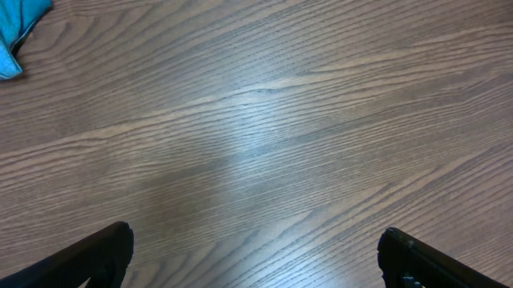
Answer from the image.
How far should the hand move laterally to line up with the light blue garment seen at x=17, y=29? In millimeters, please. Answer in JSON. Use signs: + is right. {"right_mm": -244}
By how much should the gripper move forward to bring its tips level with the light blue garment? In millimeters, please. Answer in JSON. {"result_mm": 217}
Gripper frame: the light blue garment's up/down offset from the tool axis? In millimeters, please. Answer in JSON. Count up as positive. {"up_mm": 62}
